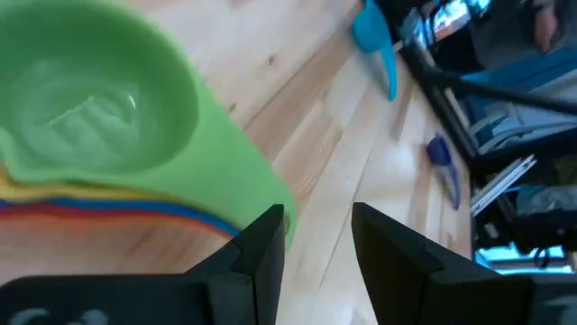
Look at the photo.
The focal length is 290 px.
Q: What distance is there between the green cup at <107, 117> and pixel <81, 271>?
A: Around 6.8 cm, point to point.
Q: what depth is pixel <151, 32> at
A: 11.5 cm, roughly.
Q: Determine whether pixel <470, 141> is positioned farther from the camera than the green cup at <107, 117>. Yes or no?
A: yes
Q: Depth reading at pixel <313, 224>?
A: Estimated at 23.5 cm.
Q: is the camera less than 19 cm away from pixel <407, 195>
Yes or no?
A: no
